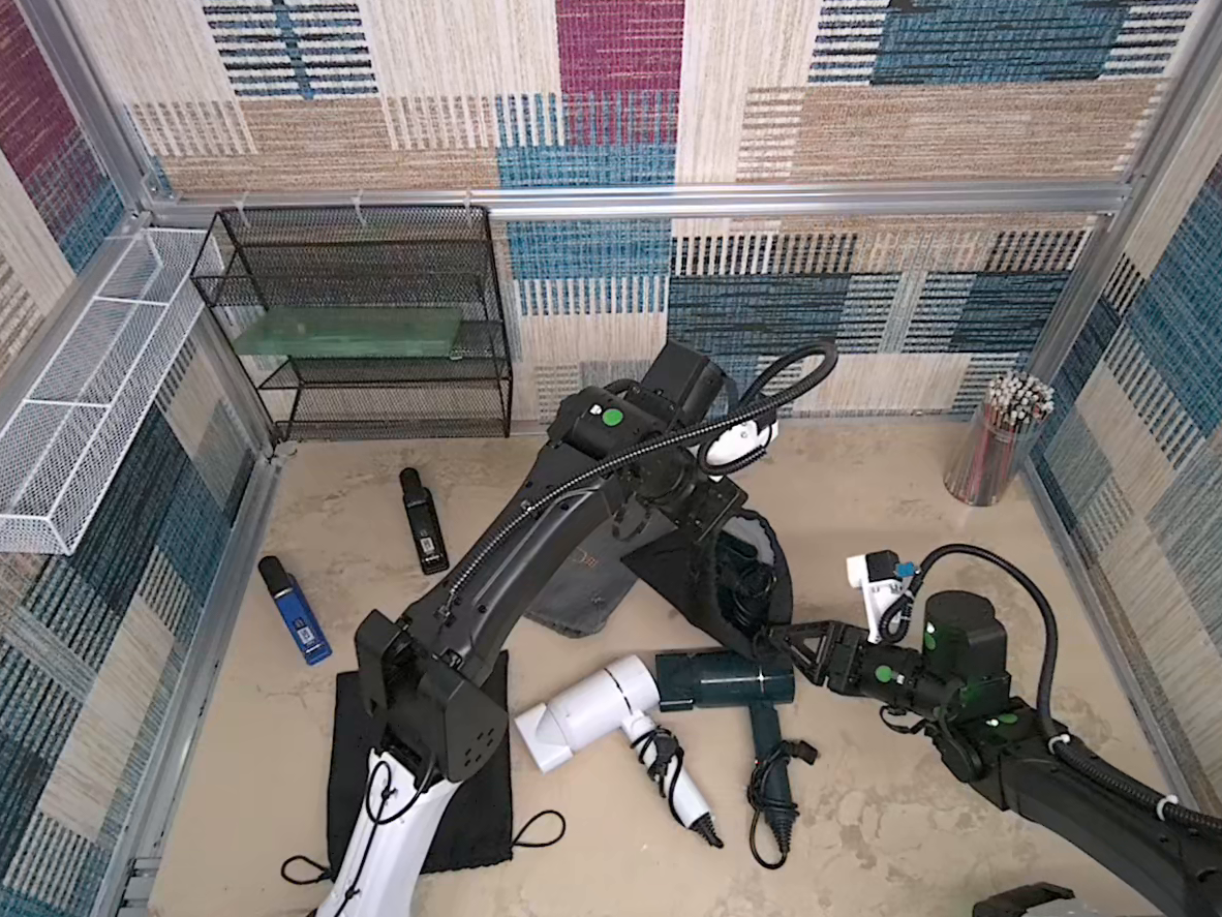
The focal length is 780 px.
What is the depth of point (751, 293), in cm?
109.8
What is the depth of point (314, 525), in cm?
113.3
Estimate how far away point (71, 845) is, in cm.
82.6
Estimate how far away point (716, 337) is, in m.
1.16
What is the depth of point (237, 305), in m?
1.09
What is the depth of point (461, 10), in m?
0.80
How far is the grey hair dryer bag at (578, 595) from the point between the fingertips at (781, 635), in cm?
29.2
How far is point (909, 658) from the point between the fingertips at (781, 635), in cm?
14.3
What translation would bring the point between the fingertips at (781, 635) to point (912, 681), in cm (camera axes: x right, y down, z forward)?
9.7, 2.4, -11.6
